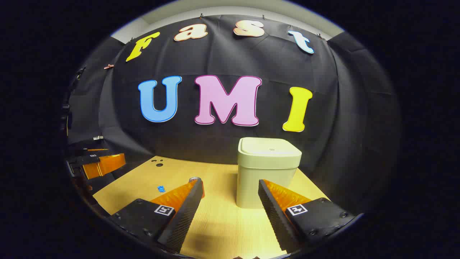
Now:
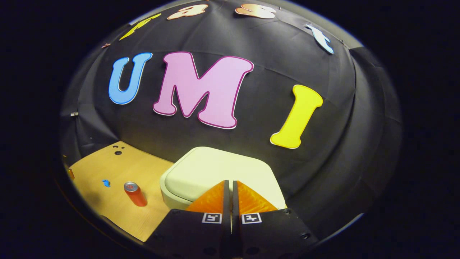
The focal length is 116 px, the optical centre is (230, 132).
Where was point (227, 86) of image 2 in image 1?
[248, 97]
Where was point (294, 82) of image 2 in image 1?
[290, 85]
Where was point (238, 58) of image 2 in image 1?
[250, 76]
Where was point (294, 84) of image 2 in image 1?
[290, 87]
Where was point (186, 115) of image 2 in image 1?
[223, 121]
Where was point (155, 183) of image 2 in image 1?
[206, 179]
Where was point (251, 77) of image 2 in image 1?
[261, 88]
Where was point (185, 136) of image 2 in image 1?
[223, 137]
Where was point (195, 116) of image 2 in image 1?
[230, 121]
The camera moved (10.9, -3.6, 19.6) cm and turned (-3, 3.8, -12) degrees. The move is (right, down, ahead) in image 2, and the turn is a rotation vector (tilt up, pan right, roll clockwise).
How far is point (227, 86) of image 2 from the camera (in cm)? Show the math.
Match in image 1: (248, 97)
Lens distortion: too large to triangulate
Depth by eye ≈ 37.5 cm
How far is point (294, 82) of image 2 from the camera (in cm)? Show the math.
Match in image 1: (290, 85)
Lens distortion: too large to triangulate
Depth by eye ≈ 35.1 cm
